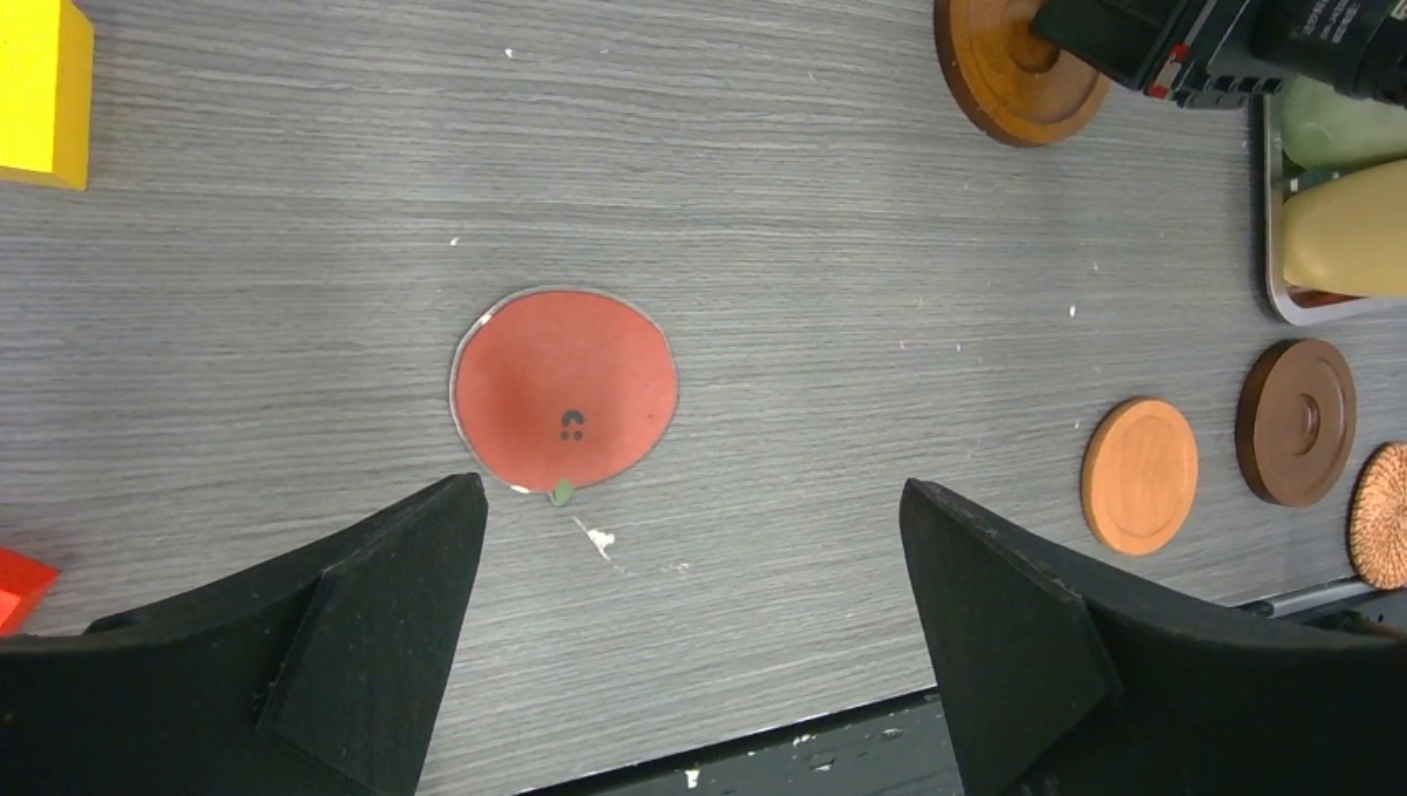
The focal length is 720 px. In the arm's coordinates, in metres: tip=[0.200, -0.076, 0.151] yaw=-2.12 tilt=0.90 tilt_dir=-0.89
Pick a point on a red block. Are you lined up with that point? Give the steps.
Red block: pixel (27, 579)
Going straight down, the gripper lands at: (553, 434)
Error right in the picture ≈ -0.158 m
Error up in the picture ≈ -0.037 m
Picture right, in the arm's axes = (cos(yaw), sin(yaw)) = (cos(-2.12), sin(-2.12)) = (-0.522, -0.853)
Picture up, in the arm's axes = (-sin(yaw), cos(yaw)) = (0.853, -0.522)
Move = error right · picture right + error up · picture up = -0.158 · (-0.522, -0.853) + (-0.037) · (0.853, -0.522) = (0.051, 0.154) m
Target = tip + move = (0.200, -0.076) + (0.051, 0.154) = (0.251, 0.078) m
Distance to move = √(0.051² + 0.154²) = 0.162 m
Lined up (within 0.02 m)? 0.162 ≥ 0.02, so no
